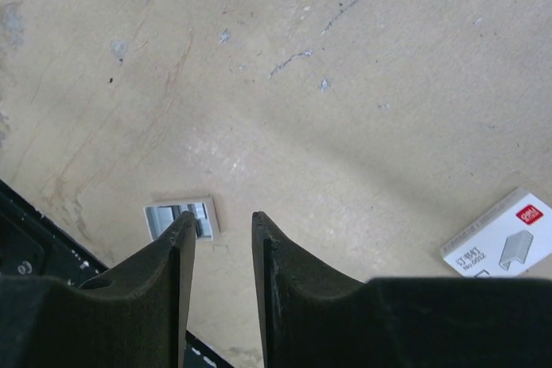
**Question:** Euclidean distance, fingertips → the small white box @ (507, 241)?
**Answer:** roughly 15.3 centimetres

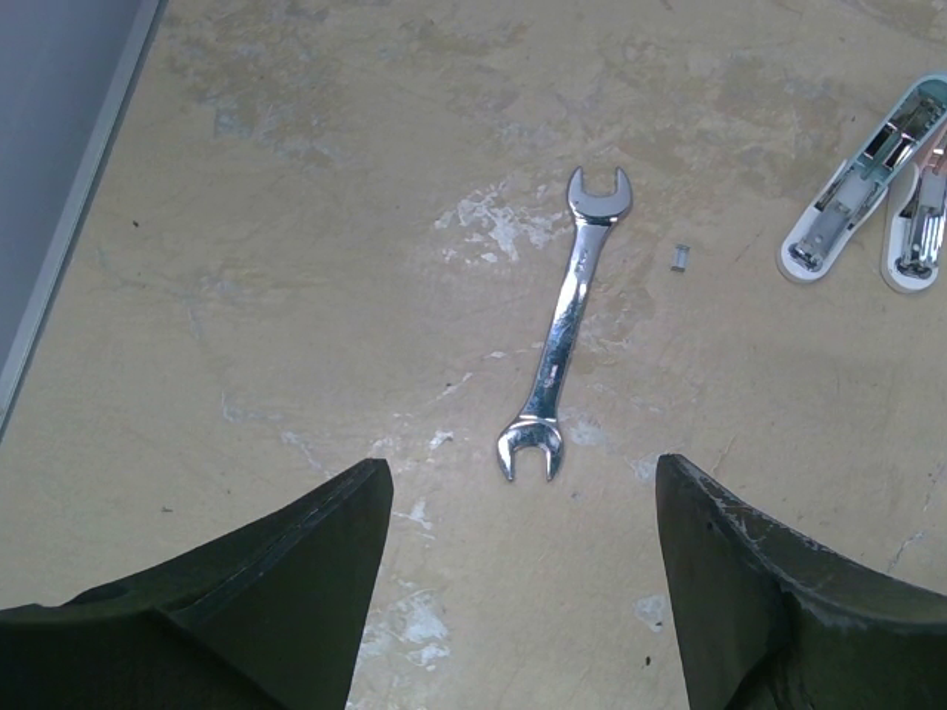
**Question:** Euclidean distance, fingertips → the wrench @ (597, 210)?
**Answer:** roughly 22.1 centimetres

